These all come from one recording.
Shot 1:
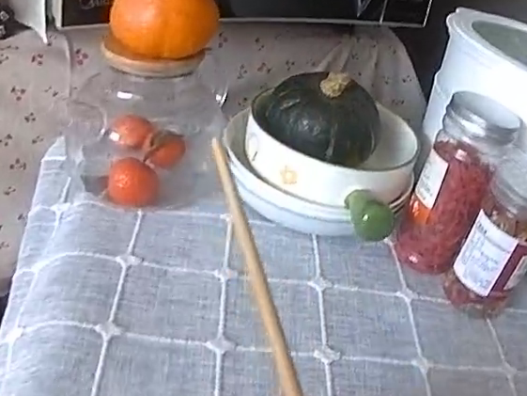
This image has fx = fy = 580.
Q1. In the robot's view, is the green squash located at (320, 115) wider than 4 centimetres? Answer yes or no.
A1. yes

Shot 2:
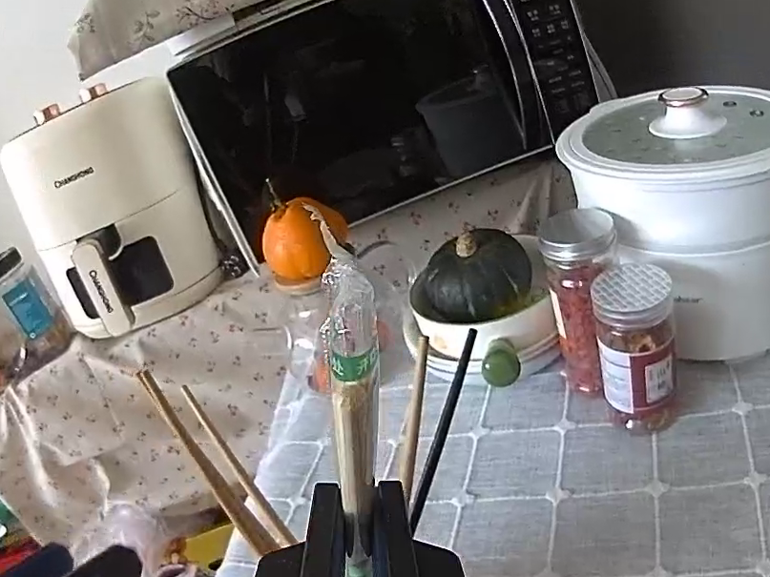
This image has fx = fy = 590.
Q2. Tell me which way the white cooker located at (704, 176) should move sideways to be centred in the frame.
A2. left

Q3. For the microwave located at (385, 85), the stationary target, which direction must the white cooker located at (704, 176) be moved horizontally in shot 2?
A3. left

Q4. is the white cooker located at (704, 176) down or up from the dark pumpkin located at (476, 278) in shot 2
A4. up

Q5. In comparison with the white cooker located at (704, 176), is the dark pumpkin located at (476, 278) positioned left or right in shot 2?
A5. left

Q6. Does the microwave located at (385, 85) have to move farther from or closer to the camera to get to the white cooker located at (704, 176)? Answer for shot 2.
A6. closer

